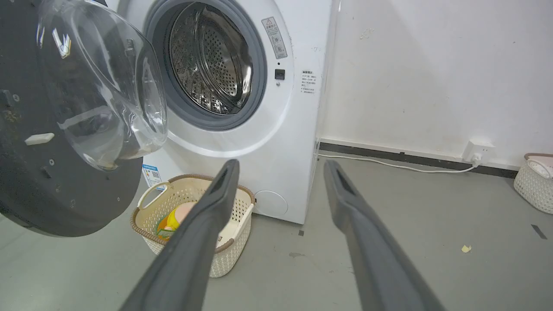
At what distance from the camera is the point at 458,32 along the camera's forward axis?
2.395 ft

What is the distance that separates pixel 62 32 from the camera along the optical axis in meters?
0.266

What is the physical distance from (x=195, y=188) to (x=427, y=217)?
2.679 feet

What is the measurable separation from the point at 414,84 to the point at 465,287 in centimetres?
71.8

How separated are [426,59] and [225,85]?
80.4cm

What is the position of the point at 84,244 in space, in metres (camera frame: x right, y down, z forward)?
(-0.593, 0.283, 0.634)

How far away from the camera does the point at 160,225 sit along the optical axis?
61.5 cm

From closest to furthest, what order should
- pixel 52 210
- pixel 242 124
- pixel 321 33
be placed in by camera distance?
1. pixel 52 210
2. pixel 321 33
3. pixel 242 124

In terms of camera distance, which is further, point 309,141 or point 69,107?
point 309,141

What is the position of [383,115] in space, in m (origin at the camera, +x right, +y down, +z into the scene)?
(0.489, -0.172, 0.951)

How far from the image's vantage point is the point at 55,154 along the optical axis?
0.252 m

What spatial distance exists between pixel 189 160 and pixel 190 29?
0.402 meters

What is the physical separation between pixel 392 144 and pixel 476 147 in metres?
0.325

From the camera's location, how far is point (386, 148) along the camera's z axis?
1017 mm

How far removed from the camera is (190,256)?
63 millimetres

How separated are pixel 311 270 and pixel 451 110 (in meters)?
0.857

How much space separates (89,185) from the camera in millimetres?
295

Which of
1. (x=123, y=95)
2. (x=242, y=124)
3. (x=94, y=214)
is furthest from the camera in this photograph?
(x=242, y=124)

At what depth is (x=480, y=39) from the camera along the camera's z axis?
72.0 centimetres

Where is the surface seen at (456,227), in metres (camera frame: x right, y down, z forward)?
(0.616, 0.252, 0.701)

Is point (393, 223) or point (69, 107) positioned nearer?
point (69, 107)

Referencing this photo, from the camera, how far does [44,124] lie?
9.48 inches

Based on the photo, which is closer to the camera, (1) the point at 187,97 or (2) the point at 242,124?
(2) the point at 242,124
